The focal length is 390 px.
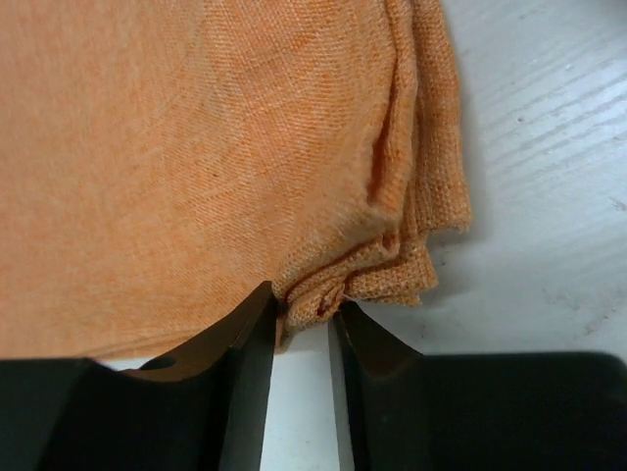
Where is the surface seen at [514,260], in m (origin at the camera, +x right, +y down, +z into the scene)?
(0.063, 0.007, 0.123)

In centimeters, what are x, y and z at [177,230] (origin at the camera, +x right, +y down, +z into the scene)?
(-7.0, -0.4, 19.6)

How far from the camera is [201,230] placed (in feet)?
0.61

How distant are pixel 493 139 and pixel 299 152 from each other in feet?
0.23

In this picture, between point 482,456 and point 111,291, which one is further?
point 111,291

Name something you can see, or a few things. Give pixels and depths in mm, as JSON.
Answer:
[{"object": "mat", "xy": [196, 146], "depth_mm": 185}]

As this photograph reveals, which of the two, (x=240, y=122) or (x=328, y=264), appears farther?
(x=240, y=122)

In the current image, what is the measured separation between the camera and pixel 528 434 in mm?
29

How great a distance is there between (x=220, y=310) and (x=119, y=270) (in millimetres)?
88

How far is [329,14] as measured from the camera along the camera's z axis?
136mm

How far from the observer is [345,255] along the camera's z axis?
128 millimetres

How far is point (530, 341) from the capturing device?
12.1 cm

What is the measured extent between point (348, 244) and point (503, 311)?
0.06m

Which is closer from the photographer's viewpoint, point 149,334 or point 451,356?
point 451,356

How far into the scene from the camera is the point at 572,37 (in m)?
0.11

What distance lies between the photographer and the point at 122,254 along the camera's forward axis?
22.6cm

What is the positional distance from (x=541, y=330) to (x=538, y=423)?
0.10 meters

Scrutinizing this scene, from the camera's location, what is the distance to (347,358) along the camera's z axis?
0.08 m
